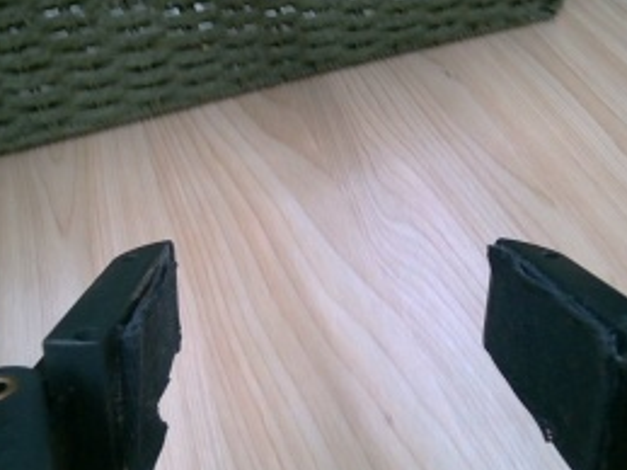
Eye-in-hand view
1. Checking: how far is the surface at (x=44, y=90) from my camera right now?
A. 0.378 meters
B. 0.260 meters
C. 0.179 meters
B
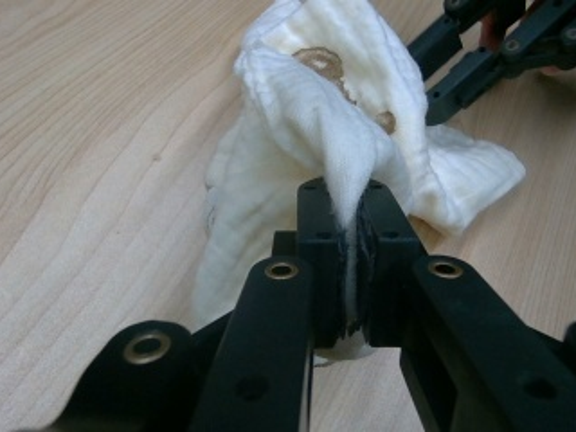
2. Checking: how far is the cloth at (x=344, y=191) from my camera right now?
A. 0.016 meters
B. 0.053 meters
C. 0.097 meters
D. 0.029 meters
C
